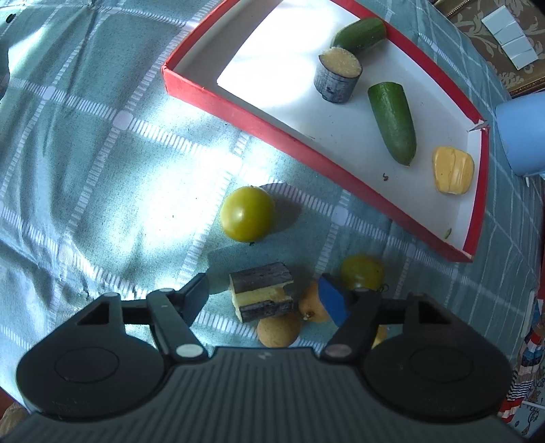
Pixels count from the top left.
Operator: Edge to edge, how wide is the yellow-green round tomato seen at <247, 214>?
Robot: 33 mm
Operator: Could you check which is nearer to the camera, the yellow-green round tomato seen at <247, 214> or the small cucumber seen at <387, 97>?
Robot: the yellow-green round tomato
